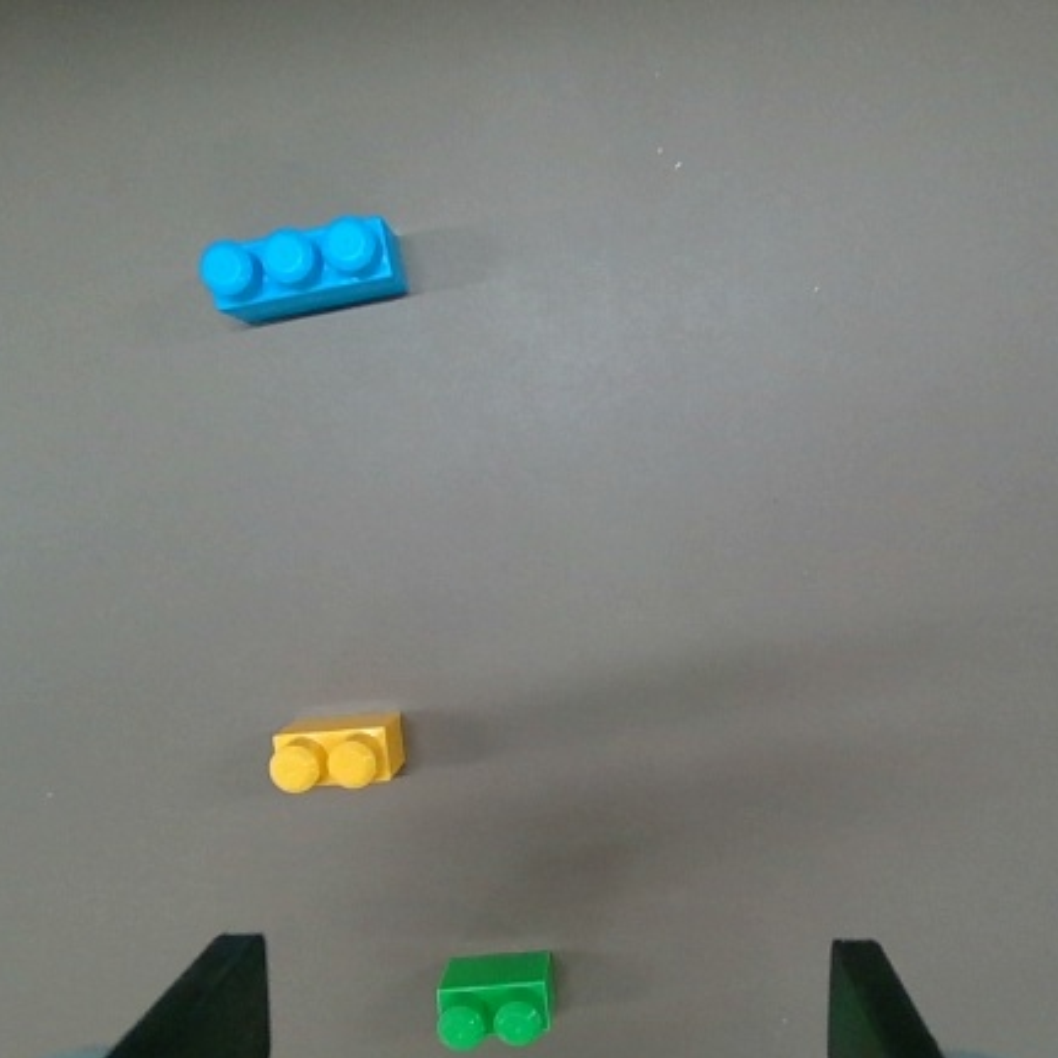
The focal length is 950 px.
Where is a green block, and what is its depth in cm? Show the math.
Position in the image: (497, 1002)
Endpoints: (439, 1003), (554, 997)
Apparent size = √((554 - 439)² + (1003 - 997)²) = 115 px
Physical size ≈ 6.4 cm
Distance = focal length · physical size / apparent size = 950 · 6.4 / 115 = 52.9 cm
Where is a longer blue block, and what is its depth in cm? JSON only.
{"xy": [305, 268], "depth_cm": 47.9}
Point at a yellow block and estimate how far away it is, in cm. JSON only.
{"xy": [339, 754], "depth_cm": 50.6}
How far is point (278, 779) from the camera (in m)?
0.51
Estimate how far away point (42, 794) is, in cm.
56.0
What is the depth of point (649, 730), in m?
0.56
